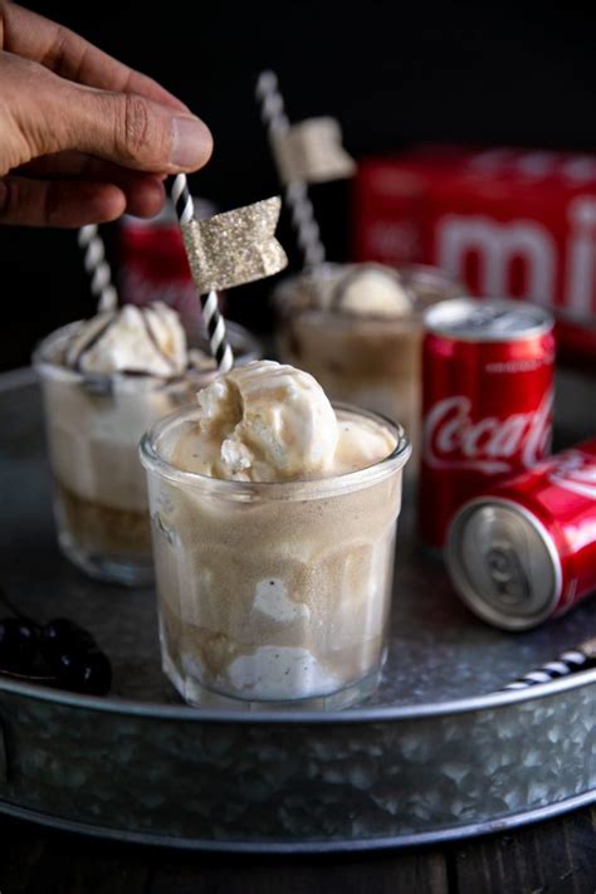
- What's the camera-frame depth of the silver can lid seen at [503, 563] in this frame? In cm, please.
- 70.1 centimeters
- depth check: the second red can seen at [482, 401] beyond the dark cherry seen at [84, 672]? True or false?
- true
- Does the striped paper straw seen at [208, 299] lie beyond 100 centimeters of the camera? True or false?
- false
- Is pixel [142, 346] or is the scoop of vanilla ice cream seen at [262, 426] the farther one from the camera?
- pixel [142, 346]
